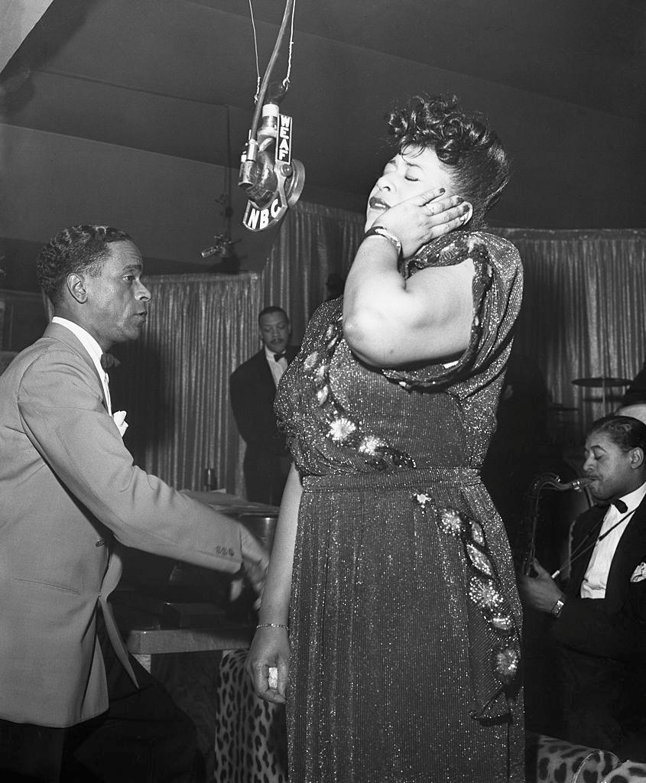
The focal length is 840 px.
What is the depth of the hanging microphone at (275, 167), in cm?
258.8
